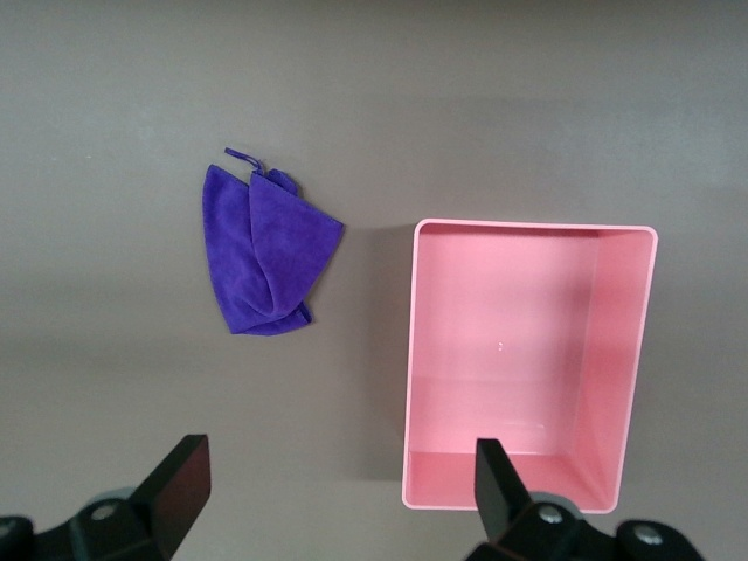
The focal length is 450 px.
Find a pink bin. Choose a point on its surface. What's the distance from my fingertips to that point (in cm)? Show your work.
Where the fingertips would meet: pixel (347, 447), depth ≈ 16.4 cm
Pink bin: pixel (528, 312), depth ≈ 55.9 cm
Forward = object depth − fingertip depth = 55.9 − 16.4 = 39.5 cm
Right of the fingertips ≈ 19.9 cm
Down from the fingertips ≈ -2.2 cm
Distance = √(forward² + right² + down²) = √(39.5² + 19.9² + (-2.2)²) = 44.3 cm
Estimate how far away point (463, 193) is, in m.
0.535
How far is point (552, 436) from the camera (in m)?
0.592
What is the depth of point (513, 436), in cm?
59.2
